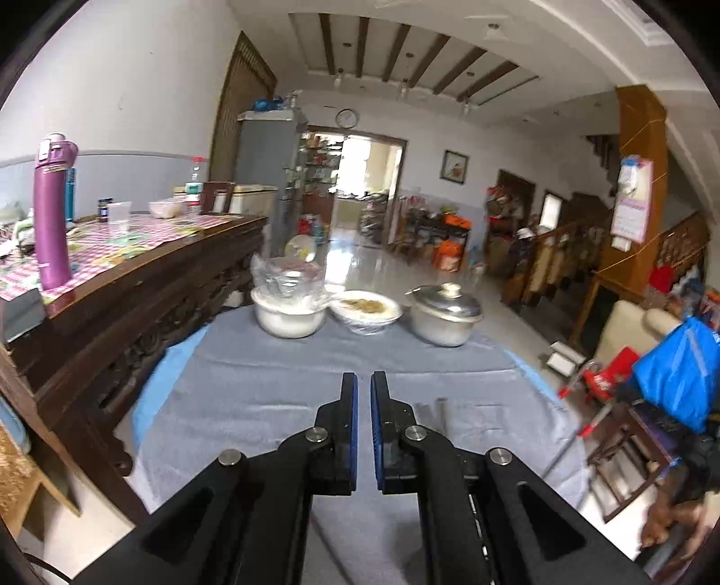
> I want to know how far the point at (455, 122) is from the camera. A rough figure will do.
390 cm
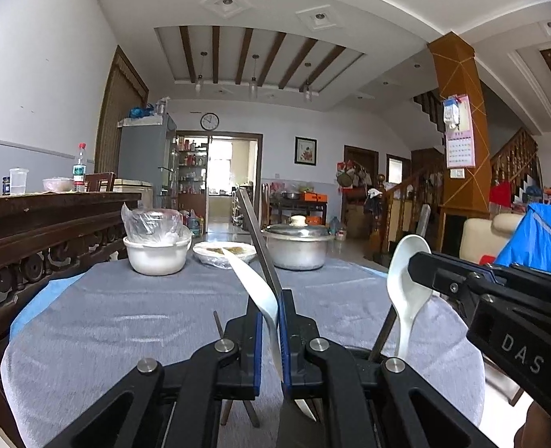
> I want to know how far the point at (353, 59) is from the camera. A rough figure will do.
278 cm
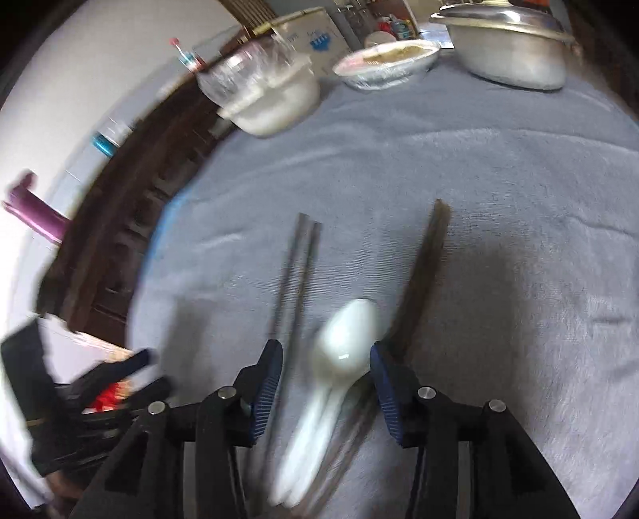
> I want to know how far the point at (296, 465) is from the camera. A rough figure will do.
12 cm
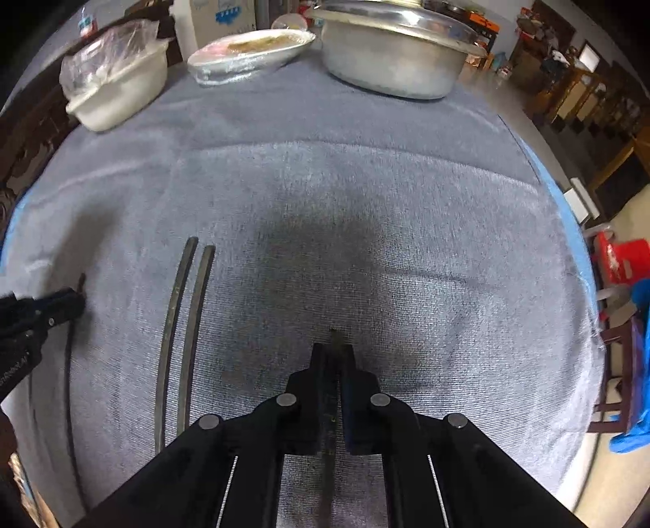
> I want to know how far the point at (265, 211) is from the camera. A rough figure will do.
13 cm
